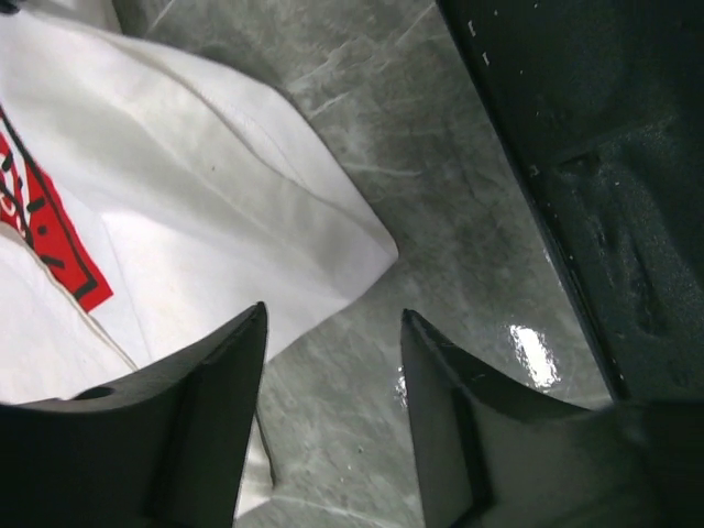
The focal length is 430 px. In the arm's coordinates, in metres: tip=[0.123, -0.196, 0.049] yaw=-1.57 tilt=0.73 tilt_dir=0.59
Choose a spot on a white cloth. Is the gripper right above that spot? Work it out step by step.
White cloth: at (172, 197)
Where the gripper would land: (382, 282)
Offset right in the picture ≈ -0.083 m
Offset up in the picture ≈ 0.034 m
Picture right, in the arm's axes = (cos(yaw), sin(yaw)) = (cos(-1.57), sin(-1.57)) = (0.001, -1.000)
Picture up, in the arm's axes = (-sin(yaw), cos(yaw)) = (1.000, 0.001)
Move = offset right * picture right + offset up * picture up = -0.083 * (0.001, -1.000) + 0.034 * (1.000, 0.001) = (0.034, 0.083) m
Target = tip + move = (0.123, -0.196) + (0.034, 0.083) = (0.157, -0.113) m
Length of the move = sqrt(0.034^2 + 0.083^2) = 0.090 m
Lined up (within 0.02 m)? 0.090 >= 0.02, so no
